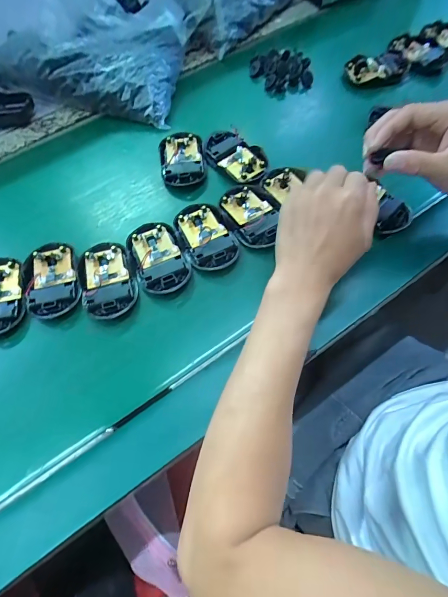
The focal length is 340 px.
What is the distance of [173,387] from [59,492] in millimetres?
128

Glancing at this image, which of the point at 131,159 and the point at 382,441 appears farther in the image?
the point at 131,159

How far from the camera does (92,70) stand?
47.7 cm

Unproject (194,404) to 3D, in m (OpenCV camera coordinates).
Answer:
(-0.027, 0.099, 0.319)

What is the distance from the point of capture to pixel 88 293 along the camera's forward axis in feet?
1.202

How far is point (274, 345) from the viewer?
27.6 centimetres

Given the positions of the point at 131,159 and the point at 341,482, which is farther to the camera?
the point at 131,159

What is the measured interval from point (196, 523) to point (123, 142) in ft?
1.527

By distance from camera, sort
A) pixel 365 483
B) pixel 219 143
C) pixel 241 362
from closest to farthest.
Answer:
pixel 241 362, pixel 365 483, pixel 219 143

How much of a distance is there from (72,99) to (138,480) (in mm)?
511

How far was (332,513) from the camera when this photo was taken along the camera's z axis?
412mm

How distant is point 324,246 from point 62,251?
0.292 meters

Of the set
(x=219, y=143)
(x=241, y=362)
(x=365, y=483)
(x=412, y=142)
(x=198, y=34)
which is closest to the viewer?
(x=241, y=362)

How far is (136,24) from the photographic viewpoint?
0.472 metres

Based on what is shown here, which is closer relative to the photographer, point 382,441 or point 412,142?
point 412,142

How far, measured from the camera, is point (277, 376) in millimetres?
269

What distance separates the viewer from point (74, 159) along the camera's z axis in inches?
18.06

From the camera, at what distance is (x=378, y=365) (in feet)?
1.698

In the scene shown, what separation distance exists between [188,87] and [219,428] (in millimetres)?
546

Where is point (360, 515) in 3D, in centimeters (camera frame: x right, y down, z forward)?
(15.3, 24.3, 38.3)

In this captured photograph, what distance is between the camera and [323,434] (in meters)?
0.453

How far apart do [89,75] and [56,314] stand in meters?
0.353

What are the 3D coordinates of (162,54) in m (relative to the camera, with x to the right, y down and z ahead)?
(-0.090, -0.357, 0.502)
